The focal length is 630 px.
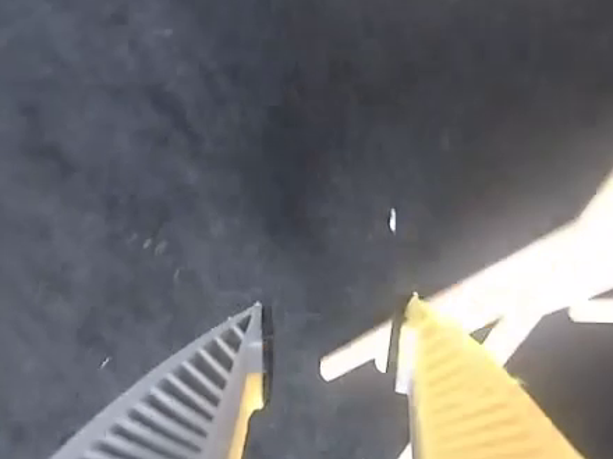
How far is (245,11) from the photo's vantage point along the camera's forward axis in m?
0.120

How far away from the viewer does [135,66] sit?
12.4 centimetres

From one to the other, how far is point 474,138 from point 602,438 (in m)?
0.094

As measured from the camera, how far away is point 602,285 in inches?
5.75

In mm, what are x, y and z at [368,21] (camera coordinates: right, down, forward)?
(12, -40, 121)

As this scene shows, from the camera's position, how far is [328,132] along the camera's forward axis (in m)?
0.130

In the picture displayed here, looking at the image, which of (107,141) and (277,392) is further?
(277,392)

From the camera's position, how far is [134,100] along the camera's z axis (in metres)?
0.127

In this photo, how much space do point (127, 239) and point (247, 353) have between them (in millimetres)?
44

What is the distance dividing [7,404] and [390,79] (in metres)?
0.120

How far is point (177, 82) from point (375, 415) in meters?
0.096

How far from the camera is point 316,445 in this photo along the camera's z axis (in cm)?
16.8

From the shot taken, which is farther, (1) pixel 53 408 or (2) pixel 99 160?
(1) pixel 53 408

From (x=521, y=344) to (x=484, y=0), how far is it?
8.2 centimetres

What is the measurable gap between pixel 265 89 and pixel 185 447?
6.9cm

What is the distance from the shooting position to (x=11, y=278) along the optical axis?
5.67 inches

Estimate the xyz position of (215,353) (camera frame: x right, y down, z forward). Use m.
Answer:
(-0.016, 0.022, 0.112)

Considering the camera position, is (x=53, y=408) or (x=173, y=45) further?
(x=53, y=408)

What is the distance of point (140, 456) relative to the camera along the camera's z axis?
88 mm

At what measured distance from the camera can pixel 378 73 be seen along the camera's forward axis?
0.125 metres

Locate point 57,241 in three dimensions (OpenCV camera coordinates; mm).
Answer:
(-54, 3, 140)
